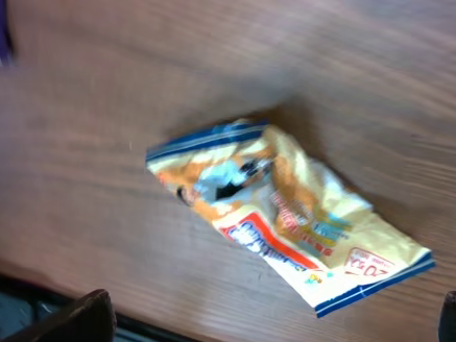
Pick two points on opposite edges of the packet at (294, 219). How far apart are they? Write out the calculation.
True span ≈ 20.2 cm
Endpoints: (191, 134), (380, 289)
Span in the image = √((380 - 191)² + (289 - 134)²) = 244 px
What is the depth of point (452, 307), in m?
0.089
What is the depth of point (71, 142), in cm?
31.9
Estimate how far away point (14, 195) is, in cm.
35.2
